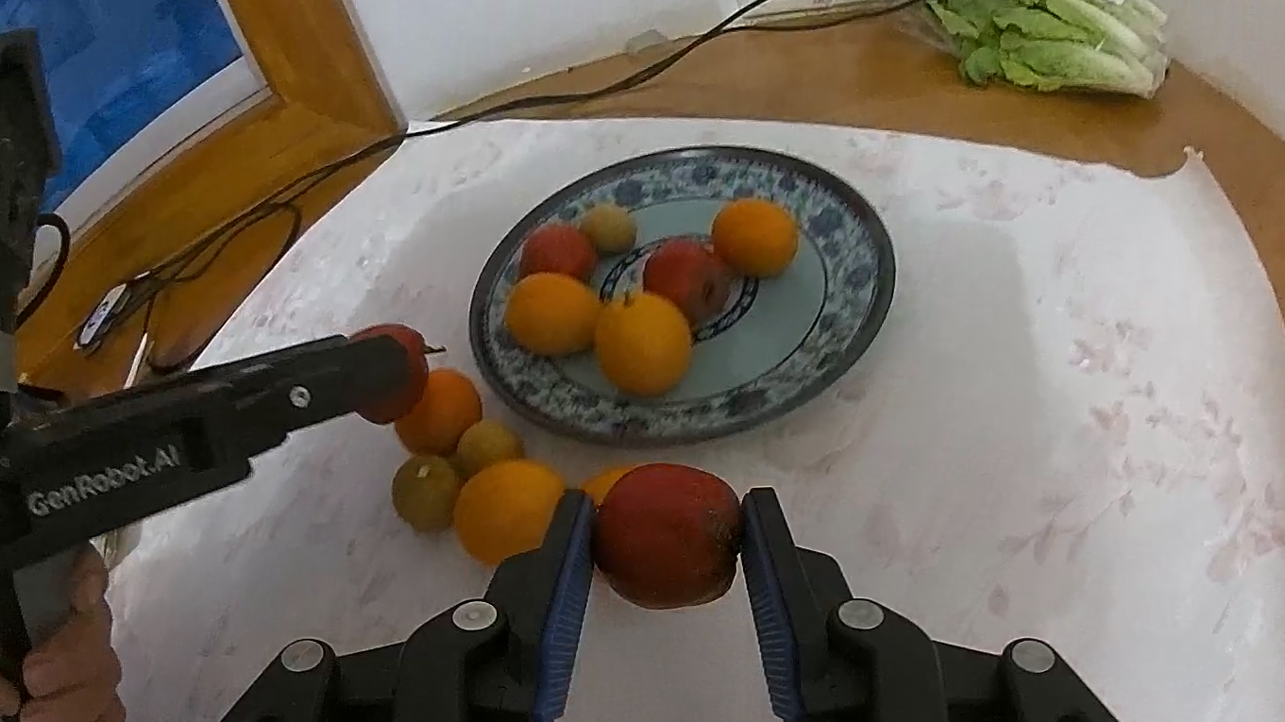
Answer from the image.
the orange located at x=756, y=235 distance from viewpoint: 218 mm
direct distance the orange located at x=756, y=235–the blue-patterned plate located at x=793, y=333: 40 mm
the orange located at x=756, y=235 real width: 34 mm
